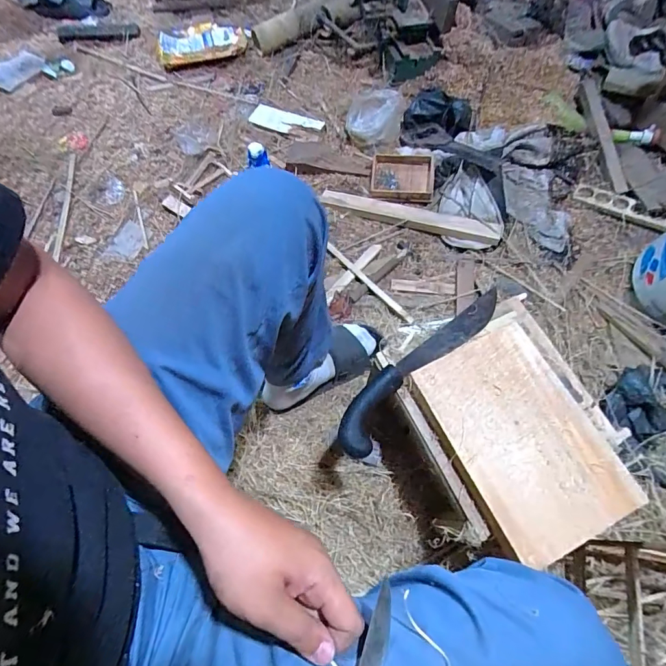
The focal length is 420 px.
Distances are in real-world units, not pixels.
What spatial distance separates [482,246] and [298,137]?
0.591m

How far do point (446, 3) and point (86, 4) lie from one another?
1.129 m

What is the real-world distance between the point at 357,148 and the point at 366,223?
23.1cm

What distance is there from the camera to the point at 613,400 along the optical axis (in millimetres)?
848

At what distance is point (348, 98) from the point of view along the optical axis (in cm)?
121.9

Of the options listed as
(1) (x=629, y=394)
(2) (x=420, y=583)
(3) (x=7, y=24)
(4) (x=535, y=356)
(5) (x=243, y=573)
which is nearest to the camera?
(5) (x=243, y=573)

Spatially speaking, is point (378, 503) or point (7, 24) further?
point (7, 24)

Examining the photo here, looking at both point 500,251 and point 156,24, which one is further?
point 156,24

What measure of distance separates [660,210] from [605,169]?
183mm

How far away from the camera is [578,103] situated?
1243mm

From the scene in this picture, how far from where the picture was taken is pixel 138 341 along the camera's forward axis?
378 mm

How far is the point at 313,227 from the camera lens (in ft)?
1.386

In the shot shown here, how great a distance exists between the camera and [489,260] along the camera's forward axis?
1.009 m

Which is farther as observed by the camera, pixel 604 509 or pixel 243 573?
pixel 604 509

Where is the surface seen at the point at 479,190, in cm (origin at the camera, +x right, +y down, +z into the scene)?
(36.6, -35.7, 104.0)

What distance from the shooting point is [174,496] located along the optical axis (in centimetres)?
29.2

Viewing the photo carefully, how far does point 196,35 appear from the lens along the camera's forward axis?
4.290 feet

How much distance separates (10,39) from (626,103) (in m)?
1.882

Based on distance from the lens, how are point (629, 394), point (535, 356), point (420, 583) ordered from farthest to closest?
point (629, 394) → point (535, 356) → point (420, 583)

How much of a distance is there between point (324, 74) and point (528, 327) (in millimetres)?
1053

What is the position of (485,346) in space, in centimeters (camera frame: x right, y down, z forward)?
(22.9, 2.1, 62.3)

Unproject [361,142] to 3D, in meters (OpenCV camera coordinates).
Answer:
(0.077, -0.518, 1.131)

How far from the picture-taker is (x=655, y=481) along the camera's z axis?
0.802 meters
